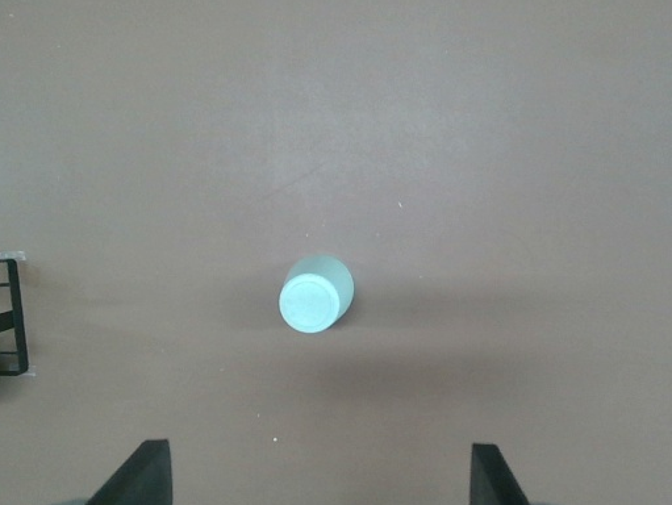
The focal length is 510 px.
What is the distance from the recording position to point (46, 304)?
584 millimetres

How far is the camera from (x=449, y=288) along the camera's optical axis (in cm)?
54.3

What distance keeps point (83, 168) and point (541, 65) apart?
1.622 feet

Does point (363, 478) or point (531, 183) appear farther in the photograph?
point (363, 478)

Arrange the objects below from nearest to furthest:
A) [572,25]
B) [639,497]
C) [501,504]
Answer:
[501,504] < [572,25] < [639,497]

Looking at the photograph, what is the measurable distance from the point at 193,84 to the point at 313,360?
1.055 feet

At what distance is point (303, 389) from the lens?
56.9 cm

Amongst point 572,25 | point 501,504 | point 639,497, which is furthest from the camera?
point 639,497

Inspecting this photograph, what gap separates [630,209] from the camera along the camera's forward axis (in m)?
0.519

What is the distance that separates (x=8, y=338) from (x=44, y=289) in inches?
2.73

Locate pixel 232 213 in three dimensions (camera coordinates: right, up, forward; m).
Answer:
(-0.111, 0.041, 0.555)

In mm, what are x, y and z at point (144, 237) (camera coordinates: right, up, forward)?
(-209, 16, 566)

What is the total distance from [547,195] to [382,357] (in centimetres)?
24.7

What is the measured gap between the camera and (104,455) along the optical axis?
1.961 ft

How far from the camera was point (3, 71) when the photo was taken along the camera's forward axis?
56.0cm

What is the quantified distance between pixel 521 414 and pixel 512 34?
0.404 meters

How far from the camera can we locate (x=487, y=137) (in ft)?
1.719

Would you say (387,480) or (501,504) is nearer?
(501,504)

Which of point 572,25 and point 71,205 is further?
point 71,205

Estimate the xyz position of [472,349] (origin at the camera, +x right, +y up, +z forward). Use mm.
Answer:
(150, -106, 548)

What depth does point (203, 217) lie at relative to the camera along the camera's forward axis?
1.832 ft

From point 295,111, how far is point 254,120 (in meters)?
0.044

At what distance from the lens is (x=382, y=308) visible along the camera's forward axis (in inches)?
21.73
